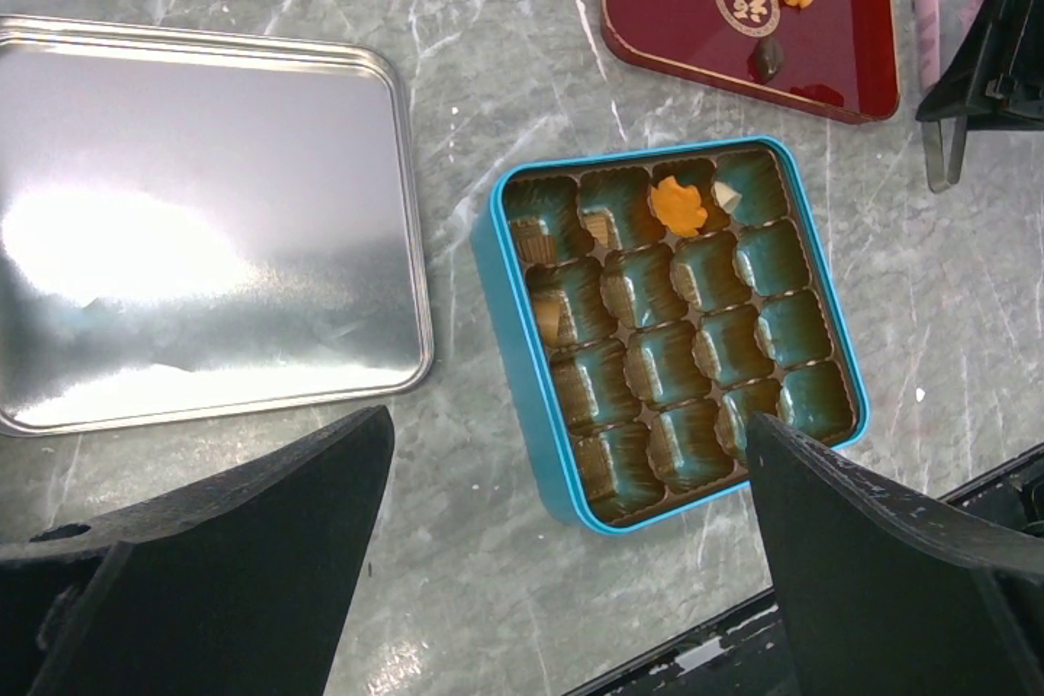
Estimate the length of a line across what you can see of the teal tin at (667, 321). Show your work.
Physical size ≈ 18.5 cm
Endpoints: (620, 154), (718, 497)
Apparent size = sqrt((718 - 620)^2 + (497 - 154)^2) = 357 px
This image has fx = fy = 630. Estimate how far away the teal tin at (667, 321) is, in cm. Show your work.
Distance = focal length * physical size / apparent size = 630 * 18.5 / 357 = 32.6 cm
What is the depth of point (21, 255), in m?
0.270
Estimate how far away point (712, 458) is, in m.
0.341
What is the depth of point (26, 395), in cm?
26.3
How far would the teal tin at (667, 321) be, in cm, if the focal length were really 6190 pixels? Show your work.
Distance = focal length * physical size / apparent size = 6190 * 18.5 / 357 = 320.8 cm
